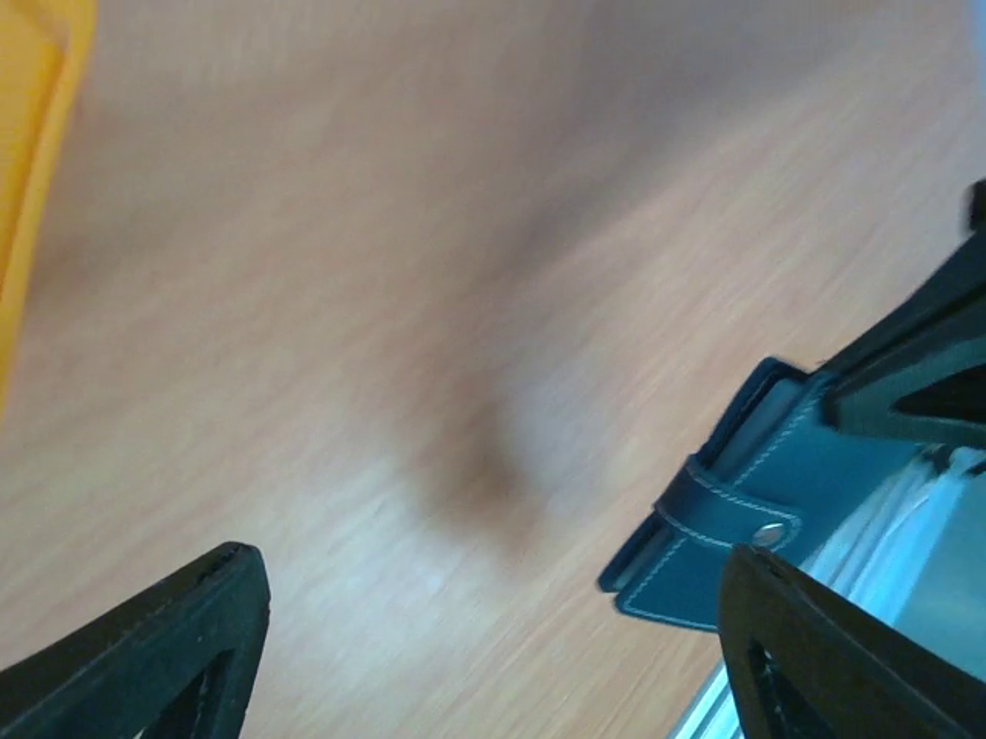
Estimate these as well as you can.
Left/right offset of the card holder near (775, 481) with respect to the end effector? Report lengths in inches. 3.4 right
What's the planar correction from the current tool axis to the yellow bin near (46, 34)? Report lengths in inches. 5.1 left and 3.2 up
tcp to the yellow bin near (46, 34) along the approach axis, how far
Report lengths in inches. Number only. 4.9
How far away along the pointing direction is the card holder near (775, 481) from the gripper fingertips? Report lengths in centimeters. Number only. 8.0
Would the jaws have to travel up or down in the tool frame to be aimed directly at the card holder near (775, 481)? down
